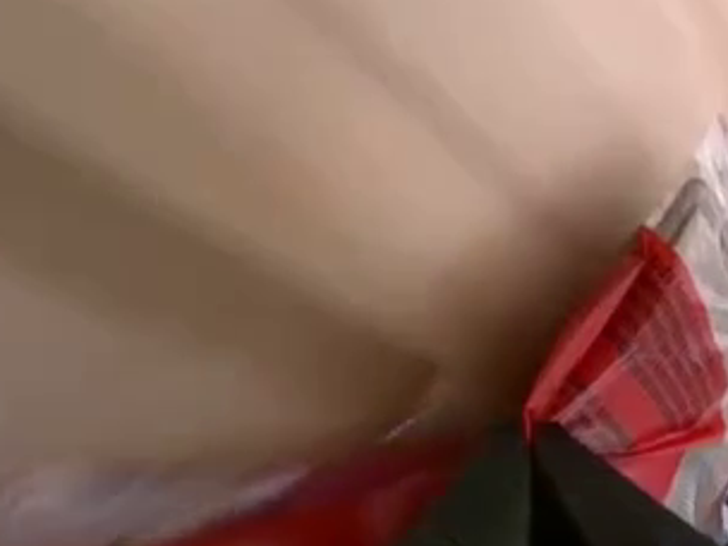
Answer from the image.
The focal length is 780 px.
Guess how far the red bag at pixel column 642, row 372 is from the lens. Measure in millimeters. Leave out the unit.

120

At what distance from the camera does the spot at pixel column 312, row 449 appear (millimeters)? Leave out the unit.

109

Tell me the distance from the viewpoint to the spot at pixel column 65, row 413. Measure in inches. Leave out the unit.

3.6

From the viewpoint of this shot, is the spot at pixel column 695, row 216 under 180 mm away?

yes

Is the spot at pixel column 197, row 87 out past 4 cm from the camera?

yes

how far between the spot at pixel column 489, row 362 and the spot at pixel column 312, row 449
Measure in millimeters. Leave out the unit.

30

